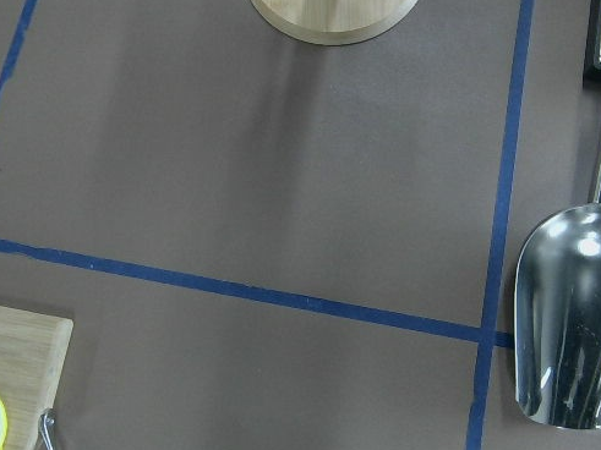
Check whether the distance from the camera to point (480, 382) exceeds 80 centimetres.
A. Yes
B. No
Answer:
B
